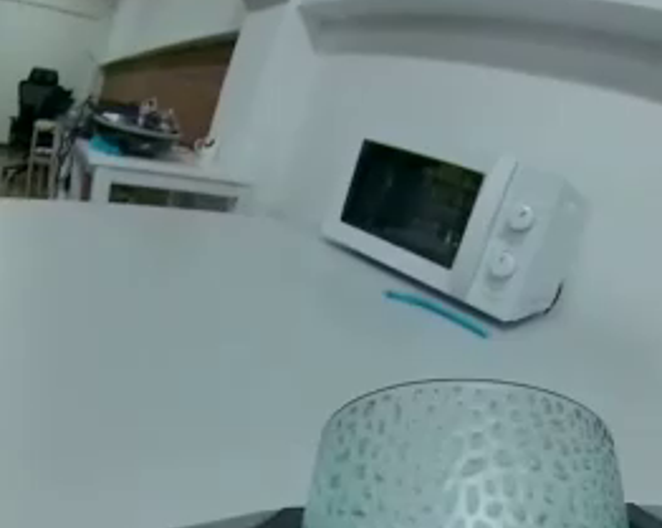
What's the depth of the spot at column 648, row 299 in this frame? 0.666 metres
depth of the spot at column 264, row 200 1.770 metres
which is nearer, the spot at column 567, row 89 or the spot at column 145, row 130 the spot at column 567, row 89
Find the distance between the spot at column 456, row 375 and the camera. 0.364 metres
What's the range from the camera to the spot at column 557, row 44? 0.877 metres
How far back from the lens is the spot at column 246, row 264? 0.561 metres
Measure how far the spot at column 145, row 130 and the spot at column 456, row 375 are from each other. 1.333 metres
